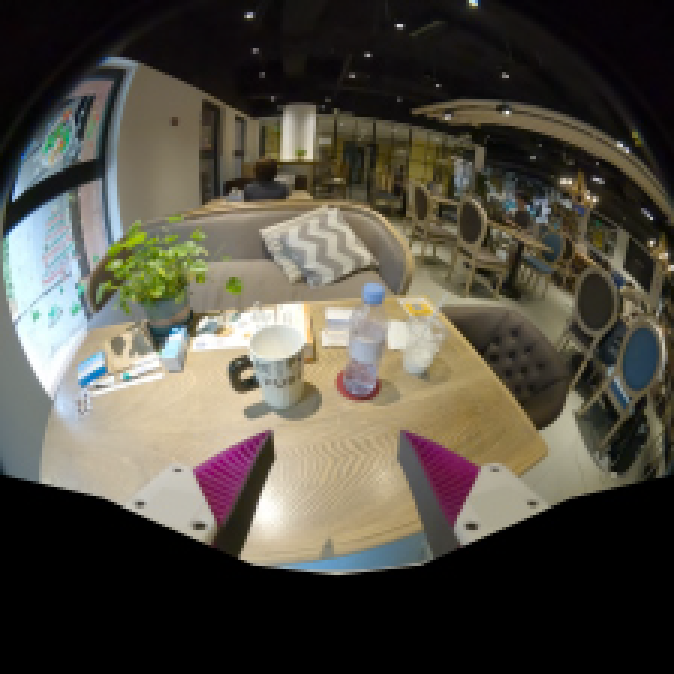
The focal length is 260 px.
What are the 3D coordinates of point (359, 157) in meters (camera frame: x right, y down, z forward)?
(0.488, -4.160, 5.123)

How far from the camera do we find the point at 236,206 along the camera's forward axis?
1.385 metres

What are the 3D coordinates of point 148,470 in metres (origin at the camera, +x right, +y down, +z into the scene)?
(-0.321, 0.229, 0.307)

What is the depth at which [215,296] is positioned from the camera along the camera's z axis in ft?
3.814

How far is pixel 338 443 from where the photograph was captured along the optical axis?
0.409 meters

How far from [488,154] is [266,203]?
6.993m

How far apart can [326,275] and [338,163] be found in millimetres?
5311

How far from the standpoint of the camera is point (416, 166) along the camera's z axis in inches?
207.06

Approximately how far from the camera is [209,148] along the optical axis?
287.2 cm

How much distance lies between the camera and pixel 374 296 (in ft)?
1.217

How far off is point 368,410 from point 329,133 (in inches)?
251.06

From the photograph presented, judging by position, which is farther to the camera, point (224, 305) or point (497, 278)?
point (497, 278)

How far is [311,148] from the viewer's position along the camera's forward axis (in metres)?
4.090

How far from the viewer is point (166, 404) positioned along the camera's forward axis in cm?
42.3

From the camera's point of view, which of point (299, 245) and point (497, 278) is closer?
point (299, 245)

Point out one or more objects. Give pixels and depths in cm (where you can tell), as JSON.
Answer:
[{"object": "water bottle", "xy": [368, 338]}, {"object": "mug", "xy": [272, 365], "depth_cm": 37.8}, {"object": "potted plant", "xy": [151, 278], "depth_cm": 45.9}, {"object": "wooden tabletop", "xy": [182, 452], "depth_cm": 35.2}]

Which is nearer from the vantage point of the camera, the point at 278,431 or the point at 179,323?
the point at 278,431

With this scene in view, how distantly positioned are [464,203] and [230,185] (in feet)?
11.007
